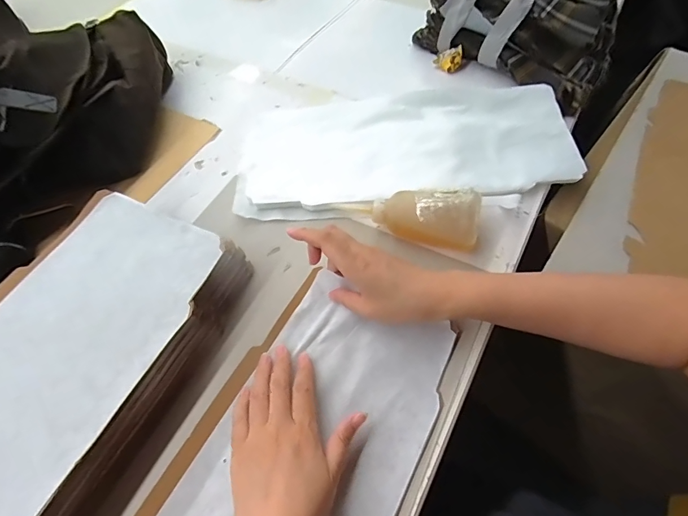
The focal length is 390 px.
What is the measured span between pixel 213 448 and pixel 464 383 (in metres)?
0.24

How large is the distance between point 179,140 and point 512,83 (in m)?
0.49

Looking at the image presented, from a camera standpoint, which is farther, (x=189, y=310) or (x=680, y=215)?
(x=680, y=215)

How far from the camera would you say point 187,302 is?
1.227 feet

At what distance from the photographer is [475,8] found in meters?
0.57

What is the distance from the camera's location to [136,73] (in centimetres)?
54.8

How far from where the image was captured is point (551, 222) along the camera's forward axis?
0.49m

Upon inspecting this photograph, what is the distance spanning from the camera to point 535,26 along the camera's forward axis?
0.56m

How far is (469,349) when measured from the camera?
392mm

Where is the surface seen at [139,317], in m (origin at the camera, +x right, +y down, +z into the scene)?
(-0.190, 0.055, 0.362)

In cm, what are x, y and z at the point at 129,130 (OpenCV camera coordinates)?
(-29.2, -17.4, 53.2)

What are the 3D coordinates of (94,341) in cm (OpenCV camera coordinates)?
(-22.6, 7.6, 35.3)

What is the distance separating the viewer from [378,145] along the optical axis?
520 millimetres

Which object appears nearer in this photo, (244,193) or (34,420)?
(34,420)

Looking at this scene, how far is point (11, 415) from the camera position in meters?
0.33

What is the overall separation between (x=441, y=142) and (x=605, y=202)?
0.766 feet

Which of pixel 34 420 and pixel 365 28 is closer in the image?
pixel 34 420

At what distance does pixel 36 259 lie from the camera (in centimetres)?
40.8

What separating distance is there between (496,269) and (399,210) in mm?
128

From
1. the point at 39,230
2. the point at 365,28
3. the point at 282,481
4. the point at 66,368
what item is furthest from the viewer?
the point at 365,28

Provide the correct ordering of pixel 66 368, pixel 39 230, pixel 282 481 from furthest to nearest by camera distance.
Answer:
1. pixel 39 230
2. pixel 66 368
3. pixel 282 481

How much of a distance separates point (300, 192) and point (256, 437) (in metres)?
0.29

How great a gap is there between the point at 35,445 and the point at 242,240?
269 mm
